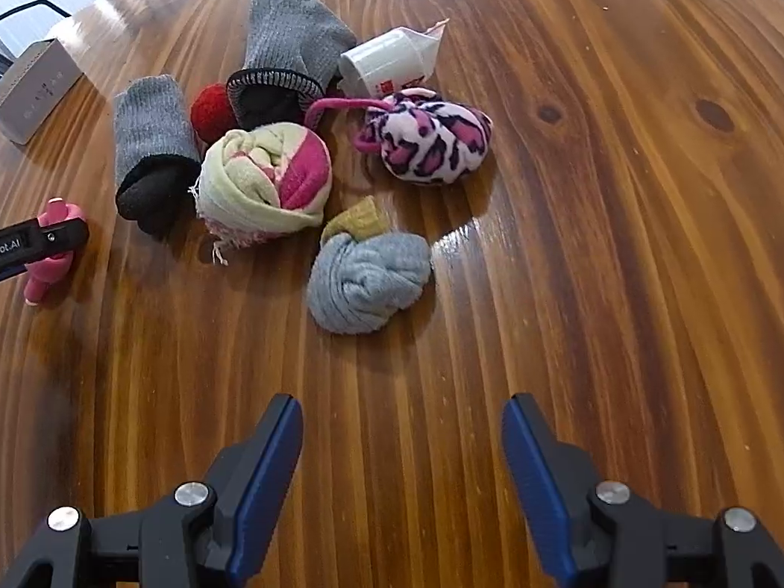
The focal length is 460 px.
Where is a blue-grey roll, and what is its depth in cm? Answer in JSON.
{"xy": [369, 282], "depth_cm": 17.7}
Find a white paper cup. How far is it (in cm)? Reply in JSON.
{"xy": [388, 62], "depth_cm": 22.8}
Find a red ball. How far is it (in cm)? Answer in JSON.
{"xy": [212, 110], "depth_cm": 23.8}
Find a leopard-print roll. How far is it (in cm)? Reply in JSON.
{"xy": [433, 136], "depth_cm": 19.0}
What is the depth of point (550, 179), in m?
0.22
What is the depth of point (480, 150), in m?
0.20
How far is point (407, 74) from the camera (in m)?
0.23
